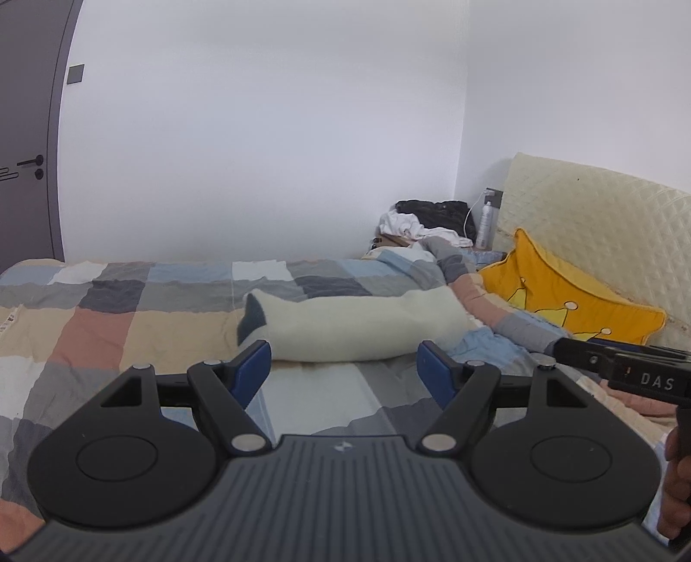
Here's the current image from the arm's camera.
Relative to the patchwork-quilted bed at (129, 328), how far back does the cream quilted headboard at (595, 233) sit (inches)? Number only.
7.4

Camera distance of the point at (117, 105) (inches)? Number only.
38.8

Camera-to-dark cuff at (252, 317) range (inches)? Number only.
23.6

Out of the point at (222, 443) and the point at (587, 187), which one is the farther away?
point at (587, 187)

Let me check the distance from the patchwork-quilted bed at (129, 328) to the dark cuff at (252, 317). Give it in inches. Number only.
12.3

Please report the distance between the lens and the yellow pillow at (557, 289). Give it in inches. Number only.
30.2

how far away is the cream quilted headboard at (595, 233) from the yellow pillow at (557, 289)
Give it in inches. Number only.
9.7

From where this photo was taken, how far away is the point at (394, 210) (inches)? Number only.
60.7

